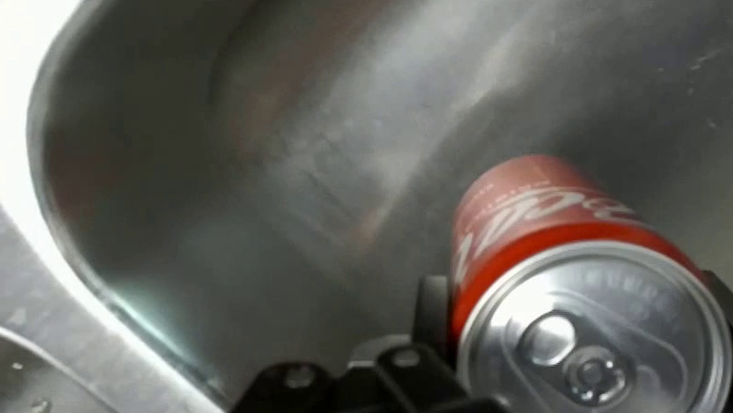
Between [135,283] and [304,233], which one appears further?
[304,233]

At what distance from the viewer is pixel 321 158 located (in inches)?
11.35

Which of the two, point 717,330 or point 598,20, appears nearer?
point 717,330

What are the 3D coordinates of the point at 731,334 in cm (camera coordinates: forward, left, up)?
(12.9, -7.4, -2.6)

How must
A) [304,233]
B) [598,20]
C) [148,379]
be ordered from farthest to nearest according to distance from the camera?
[304,233] → [598,20] → [148,379]

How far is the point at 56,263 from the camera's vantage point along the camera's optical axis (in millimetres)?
177

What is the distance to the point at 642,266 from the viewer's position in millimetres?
124

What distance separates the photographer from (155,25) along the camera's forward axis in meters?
0.190

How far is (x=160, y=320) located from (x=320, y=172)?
116 mm

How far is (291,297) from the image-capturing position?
0.844ft

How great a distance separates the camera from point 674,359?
0.125m

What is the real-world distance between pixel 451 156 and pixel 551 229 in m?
0.156

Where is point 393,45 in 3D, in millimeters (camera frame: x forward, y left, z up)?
(274, -11, 63)

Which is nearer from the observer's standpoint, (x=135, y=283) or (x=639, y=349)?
(x=639, y=349)

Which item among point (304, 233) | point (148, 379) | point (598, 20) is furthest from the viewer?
point (304, 233)

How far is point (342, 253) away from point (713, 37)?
175 millimetres

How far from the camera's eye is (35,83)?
16.4 centimetres

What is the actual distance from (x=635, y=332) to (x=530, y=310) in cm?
2.1

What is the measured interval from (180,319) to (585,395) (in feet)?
0.383

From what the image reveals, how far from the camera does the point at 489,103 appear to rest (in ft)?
0.910

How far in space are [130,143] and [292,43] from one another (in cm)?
9.0

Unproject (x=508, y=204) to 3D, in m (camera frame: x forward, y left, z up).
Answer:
(0.163, -0.035, 0.001)

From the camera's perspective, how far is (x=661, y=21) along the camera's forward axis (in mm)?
261
